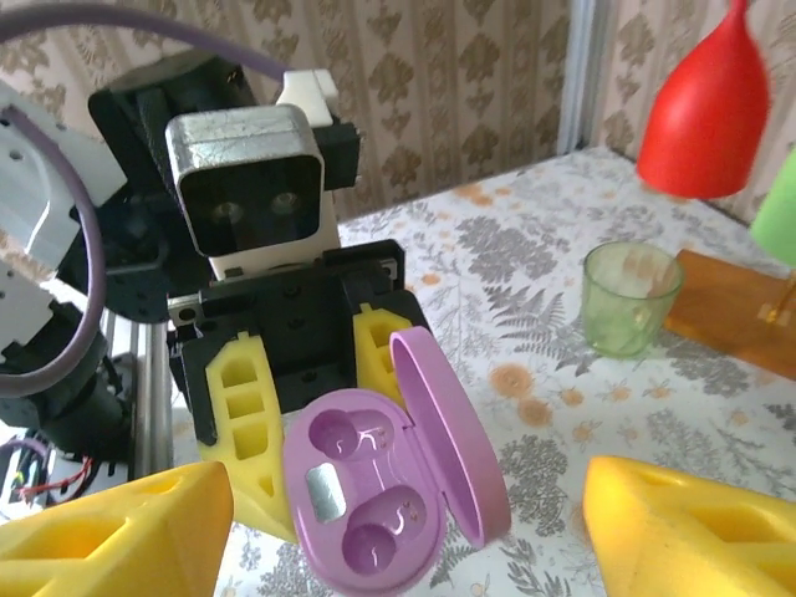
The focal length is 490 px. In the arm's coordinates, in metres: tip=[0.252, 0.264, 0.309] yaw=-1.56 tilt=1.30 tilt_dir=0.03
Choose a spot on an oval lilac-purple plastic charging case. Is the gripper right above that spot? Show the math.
Oval lilac-purple plastic charging case: at (374, 473)
Where the gripper would land: (424, 575)
Offset right in the picture: about -0.013 m
Offset up in the picture: about 0.024 m
Picture right, in the arm's axes = (cos(yaw), sin(yaw)) = (cos(-1.56), sin(-1.56)) = (0.011, -1.000)
Picture up, in the arm's axes = (-sin(yaw), cos(yaw)) = (1.000, 0.011)
Move = offset right * picture right + offset up * picture up = -0.013 * (0.011, -1.000) + 0.024 * (1.000, 0.011) = (0.024, 0.013) m
Goal = tip + move = (0.252, 0.264) + (0.024, 0.013) = (0.276, 0.277) m
Length of the move = sqrt(0.024^2 + 0.013^2) = 0.027 m
Lined up (within 0.02 m)? 0.027 >= 0.02, so no
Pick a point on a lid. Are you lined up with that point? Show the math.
Lid: at (452, 435)
Where the gripper would land: (424, 575)
Offset right in the picture: about 0.009 m
Offset up in the picture: about 0.014 m
Picture right, in the arm's axes = (cos(yaw), sin(yaw)) = (cos(-1.56), sin(-1.56)) = (0.011, -1.000)
Picture up, in the arm's axes = (-sin(yaw), cos(yaw)) = (1.000, 0.011)
Move = offset right * picture right + offset up * picture up = 0.009 * (0.011, -1.000) + 0.014 * (1.000, 0.011) = (0.014, -0.009) m
Goal = tip + move = (0.252, 0.264) + (0.014, -0.009) = (0.266, 0.255) m
Length of the move = sqrt(0.014^2 + (-0.009)^2) = 0.017 m
Lined up (within 0.02 m)? 0.017 < 0.02, so yes
